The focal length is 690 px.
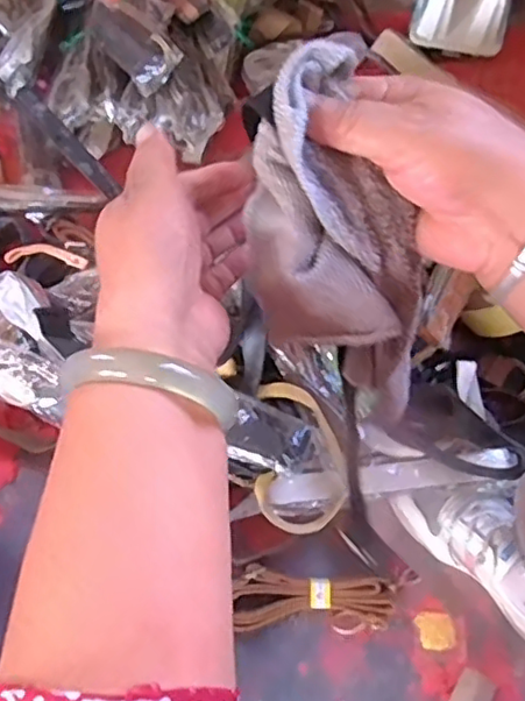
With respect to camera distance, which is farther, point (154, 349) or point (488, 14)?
point (488, 14)

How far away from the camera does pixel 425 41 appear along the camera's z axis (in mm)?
964

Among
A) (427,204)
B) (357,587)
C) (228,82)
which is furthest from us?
(228,82)

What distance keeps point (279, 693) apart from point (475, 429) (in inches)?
13.35

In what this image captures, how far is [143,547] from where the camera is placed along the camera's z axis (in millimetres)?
247

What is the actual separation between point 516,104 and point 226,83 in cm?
42.1

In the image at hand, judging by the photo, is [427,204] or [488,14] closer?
[427,204]

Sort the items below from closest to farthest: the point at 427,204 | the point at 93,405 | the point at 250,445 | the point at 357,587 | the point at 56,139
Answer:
the point at 93,405, the point at 427,204, the point at 250,445, the point at 357,587, the point at 56,139

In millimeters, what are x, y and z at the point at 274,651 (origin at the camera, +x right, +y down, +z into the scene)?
(12, 315, 725)

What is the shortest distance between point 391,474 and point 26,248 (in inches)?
19.29

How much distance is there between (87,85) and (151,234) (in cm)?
64.0

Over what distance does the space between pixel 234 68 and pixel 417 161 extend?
72.5 centimetres

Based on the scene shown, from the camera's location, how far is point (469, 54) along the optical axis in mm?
965

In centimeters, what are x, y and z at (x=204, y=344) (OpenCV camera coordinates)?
(-2.5, -0.3, 29.7)

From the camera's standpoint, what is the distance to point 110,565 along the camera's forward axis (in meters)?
0.25

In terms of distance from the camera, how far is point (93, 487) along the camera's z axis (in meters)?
0.25

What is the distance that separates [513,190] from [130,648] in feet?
0.74

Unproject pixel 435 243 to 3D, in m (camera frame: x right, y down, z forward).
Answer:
(0.078, -0.048, 0.320)

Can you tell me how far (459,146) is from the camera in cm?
28.1

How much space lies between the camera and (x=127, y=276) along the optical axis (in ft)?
0.94

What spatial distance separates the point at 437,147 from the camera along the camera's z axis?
11.11 inches

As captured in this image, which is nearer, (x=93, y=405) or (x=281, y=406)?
(x=93, y=405)

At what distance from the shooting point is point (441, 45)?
0.96 meters
